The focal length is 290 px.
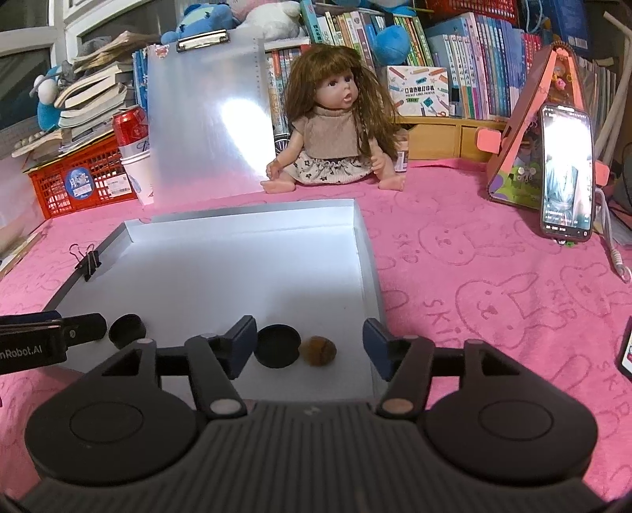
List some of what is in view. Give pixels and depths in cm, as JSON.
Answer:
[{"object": "grey tray", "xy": [367, 253], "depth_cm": 22.9}, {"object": "black cap", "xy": [277, 350], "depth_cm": 18.8}, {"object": "brown nut", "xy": [318, 350], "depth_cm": 17.5}]

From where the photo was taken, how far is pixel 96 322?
0.194 meters

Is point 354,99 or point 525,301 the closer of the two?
point 525,301

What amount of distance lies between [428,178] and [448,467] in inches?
18.50

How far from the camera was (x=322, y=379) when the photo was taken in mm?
172

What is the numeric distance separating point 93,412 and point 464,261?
0.294 metres

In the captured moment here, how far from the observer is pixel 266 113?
45.5 centimetres

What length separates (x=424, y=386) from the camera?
0.063 meters

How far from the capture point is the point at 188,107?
1.437 feet

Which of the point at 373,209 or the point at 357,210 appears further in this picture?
the point at 373,209

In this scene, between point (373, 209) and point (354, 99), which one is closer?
point (373, 209)

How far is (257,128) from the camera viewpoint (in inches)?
18.03

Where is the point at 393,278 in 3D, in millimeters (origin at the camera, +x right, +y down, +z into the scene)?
(71, 24, 251)

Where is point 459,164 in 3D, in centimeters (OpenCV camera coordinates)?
(27.5, -16.3, 48.4)

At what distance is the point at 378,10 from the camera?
42.2 cm

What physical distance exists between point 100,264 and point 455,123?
603mm

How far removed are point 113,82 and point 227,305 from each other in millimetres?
497

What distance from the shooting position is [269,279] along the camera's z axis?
0.259 meters
